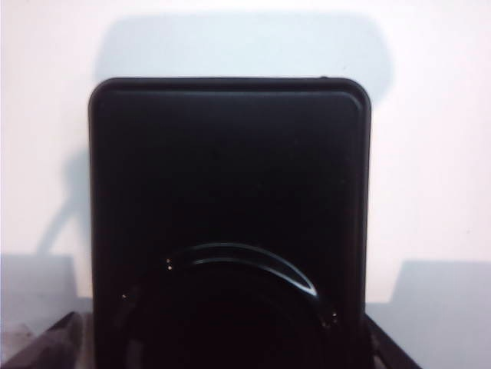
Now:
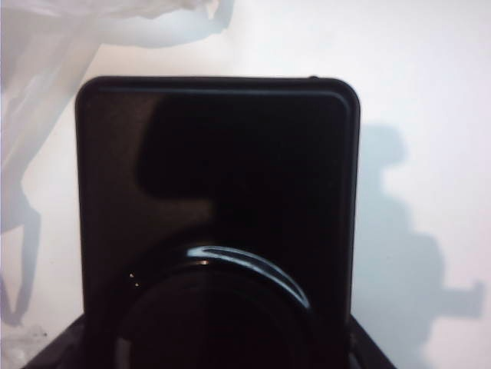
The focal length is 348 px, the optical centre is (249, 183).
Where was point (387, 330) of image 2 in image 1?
out of view
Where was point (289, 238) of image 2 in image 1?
moved
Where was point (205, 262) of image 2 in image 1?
moved
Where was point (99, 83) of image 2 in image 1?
on the gripper
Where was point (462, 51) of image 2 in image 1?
out of view
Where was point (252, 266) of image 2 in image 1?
moved
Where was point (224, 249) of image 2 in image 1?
moved
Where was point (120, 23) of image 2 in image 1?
out of view
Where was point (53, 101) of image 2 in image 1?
out of view
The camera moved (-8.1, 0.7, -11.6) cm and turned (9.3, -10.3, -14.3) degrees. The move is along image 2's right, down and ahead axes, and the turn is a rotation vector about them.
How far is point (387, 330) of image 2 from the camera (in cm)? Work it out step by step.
In image 1: out of view, so can't triangulate
Estimated depth ≈ 20.8 cm
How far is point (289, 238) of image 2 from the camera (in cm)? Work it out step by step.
In image 1: it moved, so can't triangulate
Estimated depth ≈ 8.1 cm
